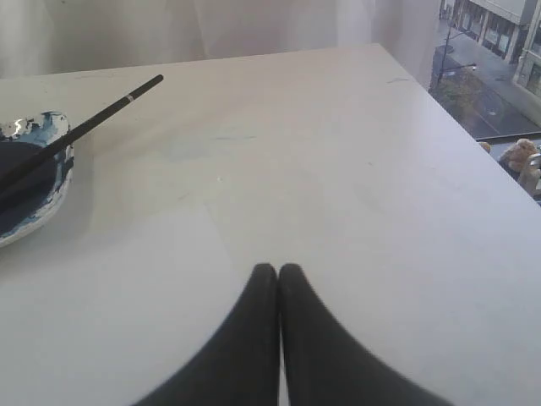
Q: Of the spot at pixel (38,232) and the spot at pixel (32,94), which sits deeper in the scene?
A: spot at pixel (32,94)
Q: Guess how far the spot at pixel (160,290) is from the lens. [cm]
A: 30.8
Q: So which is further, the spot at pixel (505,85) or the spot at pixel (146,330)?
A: spot at pixel (505,85)
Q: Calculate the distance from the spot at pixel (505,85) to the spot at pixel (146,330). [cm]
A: 251.3
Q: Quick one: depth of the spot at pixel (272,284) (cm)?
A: 10.4
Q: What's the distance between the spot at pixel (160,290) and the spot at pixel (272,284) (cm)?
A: 22.6
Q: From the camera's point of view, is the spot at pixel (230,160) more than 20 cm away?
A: yes
